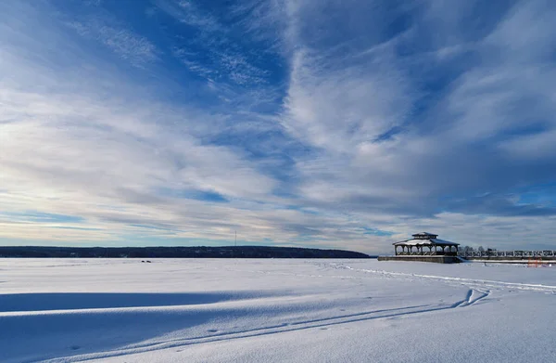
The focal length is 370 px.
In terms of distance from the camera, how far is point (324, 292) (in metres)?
10.1

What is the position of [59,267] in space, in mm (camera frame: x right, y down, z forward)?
(-15390, 6078, 25969)

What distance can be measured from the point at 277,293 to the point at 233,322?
12.2 feet

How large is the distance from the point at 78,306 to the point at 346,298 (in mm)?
5761

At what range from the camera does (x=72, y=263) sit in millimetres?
37156

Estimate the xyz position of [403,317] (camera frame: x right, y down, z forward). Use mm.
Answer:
(2163, 2347, 6344)

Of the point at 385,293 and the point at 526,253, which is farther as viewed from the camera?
the point at 526,253

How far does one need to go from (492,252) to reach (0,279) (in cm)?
4606

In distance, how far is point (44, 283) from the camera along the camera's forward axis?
12445mm

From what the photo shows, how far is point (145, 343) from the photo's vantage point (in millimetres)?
5090

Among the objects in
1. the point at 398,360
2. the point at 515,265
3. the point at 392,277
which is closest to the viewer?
the point at 398,360

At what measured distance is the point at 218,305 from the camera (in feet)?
25.0

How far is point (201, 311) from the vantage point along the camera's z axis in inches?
268

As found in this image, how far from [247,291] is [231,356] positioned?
5.86 m

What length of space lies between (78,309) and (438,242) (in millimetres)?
39021

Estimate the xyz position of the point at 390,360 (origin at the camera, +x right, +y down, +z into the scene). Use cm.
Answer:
(118, 187, 385)

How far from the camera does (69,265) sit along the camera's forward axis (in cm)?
3189

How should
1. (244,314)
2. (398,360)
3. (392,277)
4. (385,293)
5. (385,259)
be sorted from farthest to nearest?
1. (385,259)
2. (392,277)
3. (385,293)
4. (244,314)
5. (398,360)

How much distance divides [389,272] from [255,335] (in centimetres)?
1754

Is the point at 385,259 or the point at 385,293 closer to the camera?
the point at 385,293

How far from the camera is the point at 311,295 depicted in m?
9.35

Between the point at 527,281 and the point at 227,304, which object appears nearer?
the point at 227,304

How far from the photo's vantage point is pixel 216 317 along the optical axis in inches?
258
